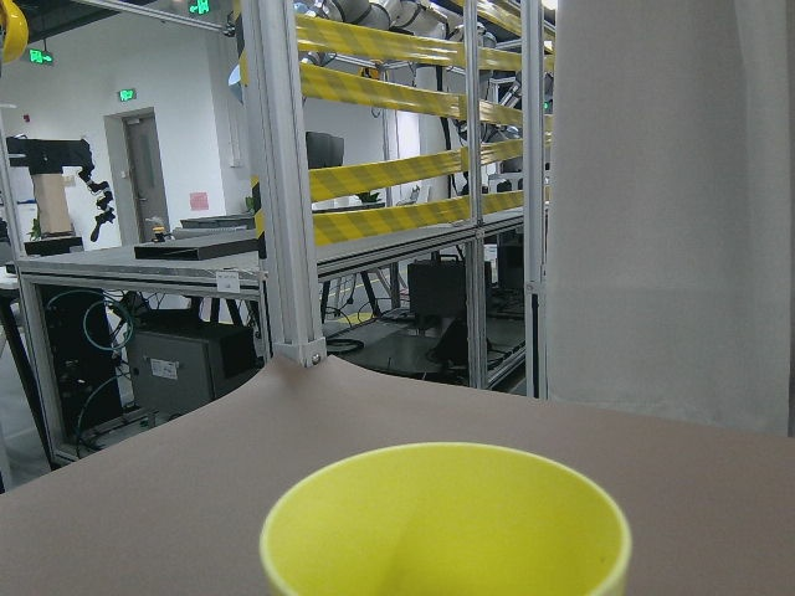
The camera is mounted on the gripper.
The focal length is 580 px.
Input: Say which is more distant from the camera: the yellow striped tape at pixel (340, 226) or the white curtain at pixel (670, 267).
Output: the yellow striped tape
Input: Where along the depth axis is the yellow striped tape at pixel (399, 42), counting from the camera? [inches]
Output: 70.8 inches
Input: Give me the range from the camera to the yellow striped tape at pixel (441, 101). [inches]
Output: 80.8 inches
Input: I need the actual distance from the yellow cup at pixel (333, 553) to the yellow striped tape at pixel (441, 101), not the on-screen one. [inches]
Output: 81.1 inches
